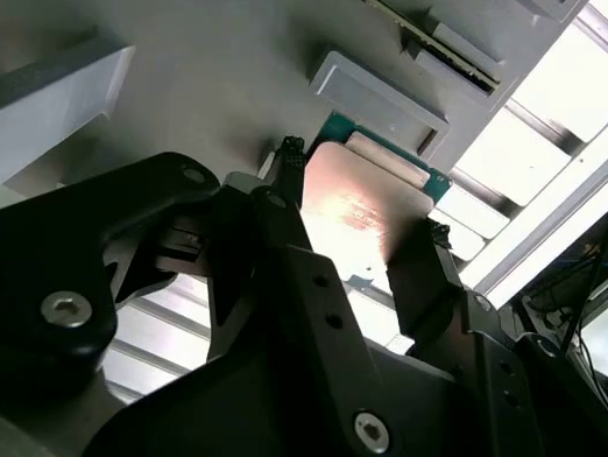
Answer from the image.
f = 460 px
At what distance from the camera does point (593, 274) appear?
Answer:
102.4 cm
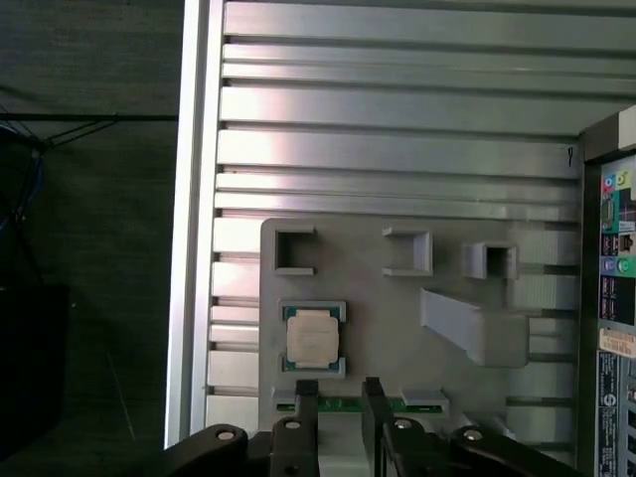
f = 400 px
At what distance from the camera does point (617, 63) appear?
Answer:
35.8 cm
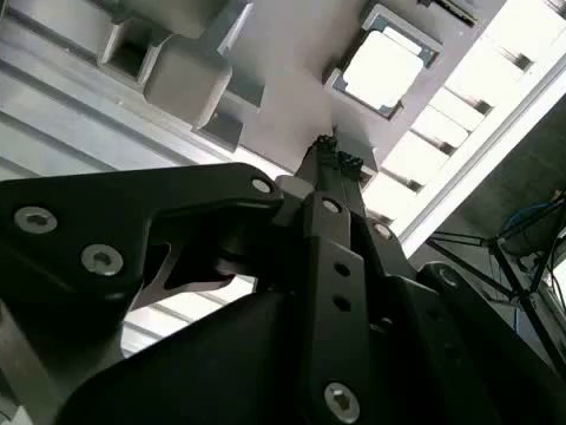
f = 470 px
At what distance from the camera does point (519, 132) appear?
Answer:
35.1 cm
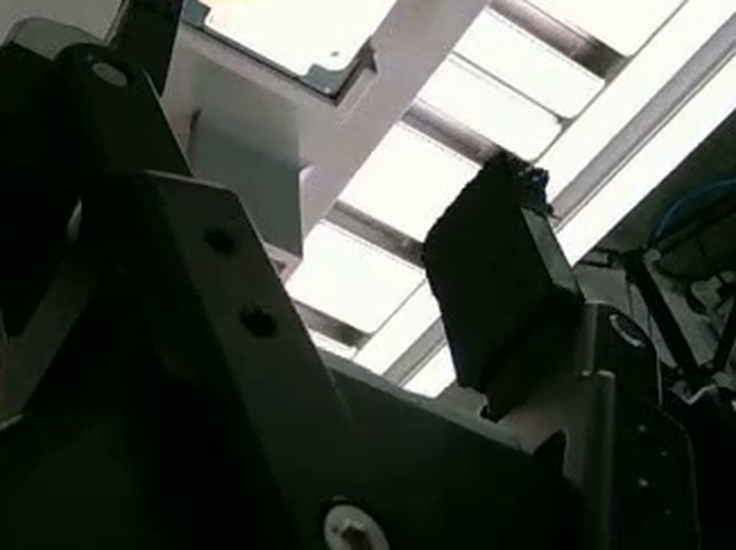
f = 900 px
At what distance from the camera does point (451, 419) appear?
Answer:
9.5 cm
